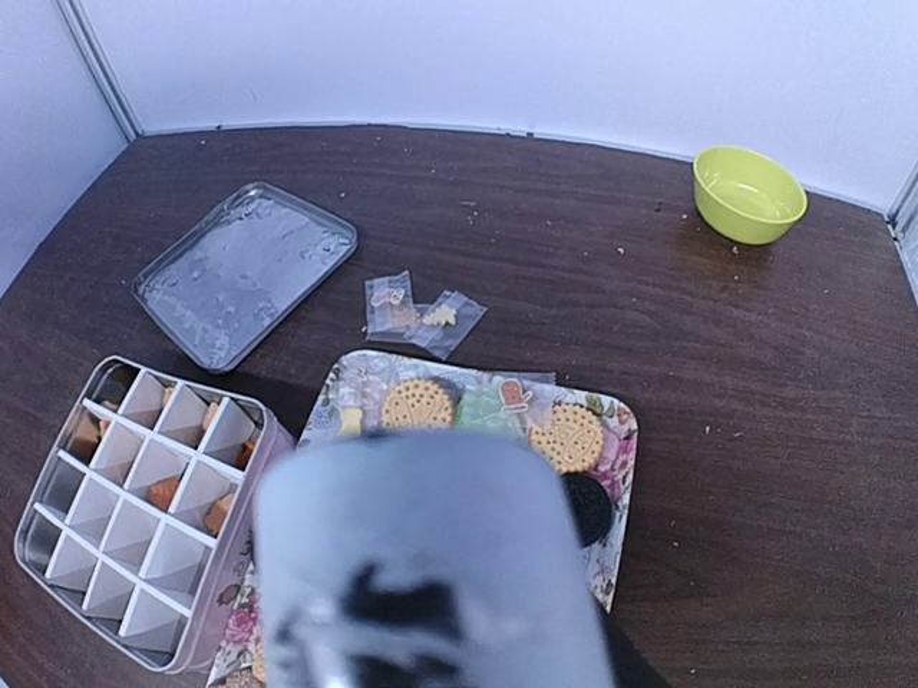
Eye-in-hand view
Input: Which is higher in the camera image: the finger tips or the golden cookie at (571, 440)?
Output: In the camera image, the golden cookie at (571, 440) appears higher than the finger tips.
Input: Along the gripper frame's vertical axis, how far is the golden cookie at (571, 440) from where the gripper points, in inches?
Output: Shift 3.5 inches down.
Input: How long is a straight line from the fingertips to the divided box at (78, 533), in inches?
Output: 12.3 inches away.
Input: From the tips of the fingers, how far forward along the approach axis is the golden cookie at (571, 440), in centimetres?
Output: About 18.2 centimetres.
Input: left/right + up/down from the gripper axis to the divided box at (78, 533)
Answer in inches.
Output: You'd move 10.5 inches left and 5.1 inches down.
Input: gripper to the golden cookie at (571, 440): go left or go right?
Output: Hmm, right.
